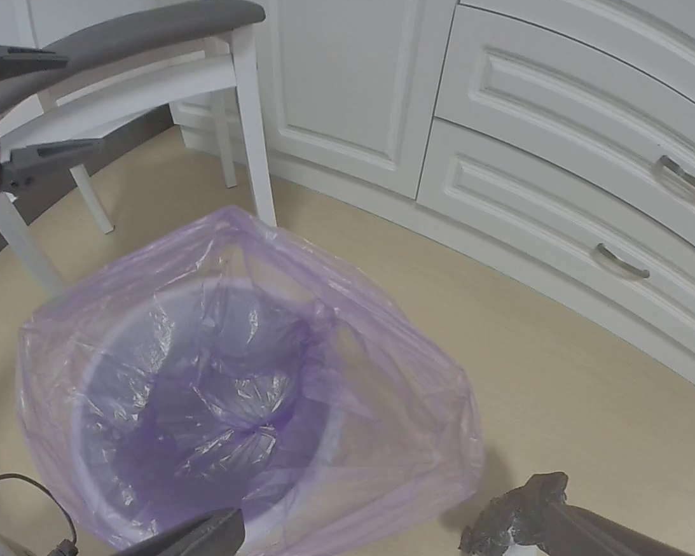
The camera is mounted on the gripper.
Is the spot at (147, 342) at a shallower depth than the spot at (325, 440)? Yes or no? No
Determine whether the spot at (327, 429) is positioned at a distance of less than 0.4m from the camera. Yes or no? Yes
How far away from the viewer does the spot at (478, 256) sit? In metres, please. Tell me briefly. 0.67m or so.
